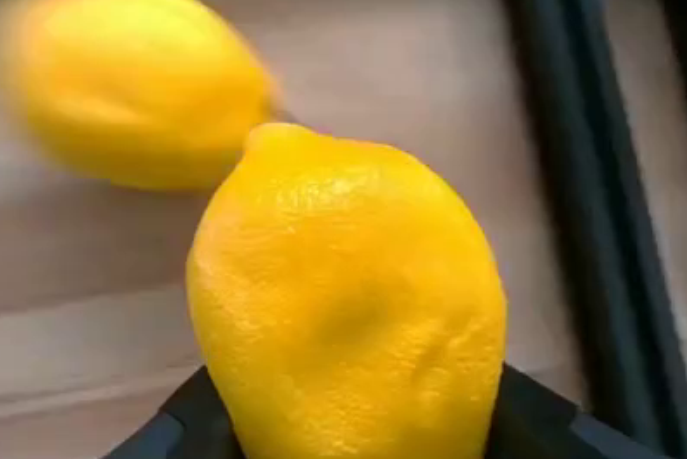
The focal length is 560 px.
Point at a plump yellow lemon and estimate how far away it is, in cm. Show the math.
Position in the image: (345, 279)
Edge pixels: (192, 316), (497, 379)
Apparent size = sqrt((497 - 192)^2 + (379 - 316)^2) = 311 px
Physical size ≈ 4.4 cm
Distance from the camera = focal length * physical size / apparent size = 560 * 4.4 / 311 = 7.9 cm
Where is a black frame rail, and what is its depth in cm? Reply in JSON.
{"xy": [637, 378], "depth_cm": 16.6}
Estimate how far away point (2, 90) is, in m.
0.18
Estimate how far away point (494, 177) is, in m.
0.18
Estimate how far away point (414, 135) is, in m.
0.18
